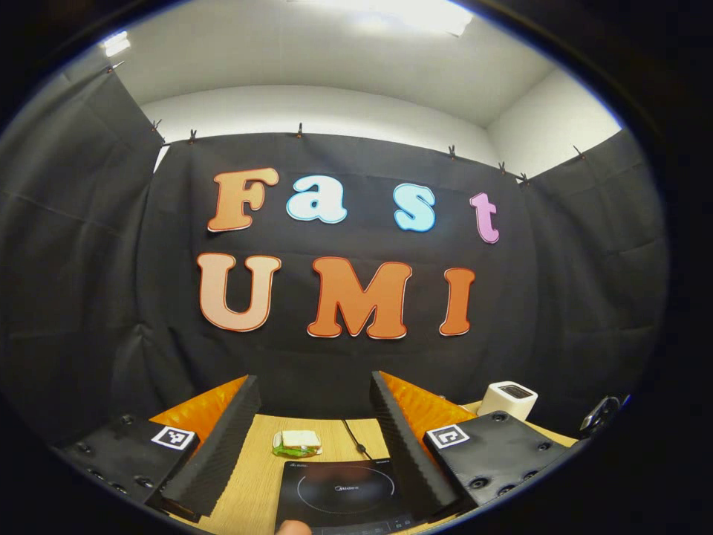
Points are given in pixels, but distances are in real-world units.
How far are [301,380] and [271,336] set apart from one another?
0.21 metres

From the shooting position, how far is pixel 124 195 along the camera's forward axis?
52.2 centimetres

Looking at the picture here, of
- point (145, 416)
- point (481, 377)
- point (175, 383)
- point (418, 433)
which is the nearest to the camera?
point (418, 433)

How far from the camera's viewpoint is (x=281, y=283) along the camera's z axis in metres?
0.75

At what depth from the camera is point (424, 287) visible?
0.84 m

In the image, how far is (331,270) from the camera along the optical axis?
78.3 centimetres

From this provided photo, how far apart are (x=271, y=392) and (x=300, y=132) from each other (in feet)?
4.31

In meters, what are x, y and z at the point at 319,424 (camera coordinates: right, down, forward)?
(-0.091, 0.601, 0.630)

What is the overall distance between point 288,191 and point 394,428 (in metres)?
0.91

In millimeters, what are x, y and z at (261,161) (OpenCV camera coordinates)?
(-392, -535, 886)

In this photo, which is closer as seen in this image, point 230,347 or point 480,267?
point 230,347

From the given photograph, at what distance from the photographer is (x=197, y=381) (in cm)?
64.2

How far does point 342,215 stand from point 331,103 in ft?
5.09

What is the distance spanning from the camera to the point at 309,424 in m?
0.62

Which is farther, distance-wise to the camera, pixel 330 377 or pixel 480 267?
pixel 480 267

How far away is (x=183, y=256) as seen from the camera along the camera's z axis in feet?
2.32

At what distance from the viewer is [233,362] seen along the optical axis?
2.231 feet

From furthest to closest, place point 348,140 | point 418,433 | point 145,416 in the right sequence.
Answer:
point 348,140, point 145,416, point 418,433

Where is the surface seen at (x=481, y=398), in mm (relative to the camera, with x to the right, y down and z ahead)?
(587, 627, 779)

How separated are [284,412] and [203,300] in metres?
0.56

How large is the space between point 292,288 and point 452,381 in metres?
0.75

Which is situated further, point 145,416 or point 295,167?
point 295,167

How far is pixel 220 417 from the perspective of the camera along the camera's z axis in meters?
0.07
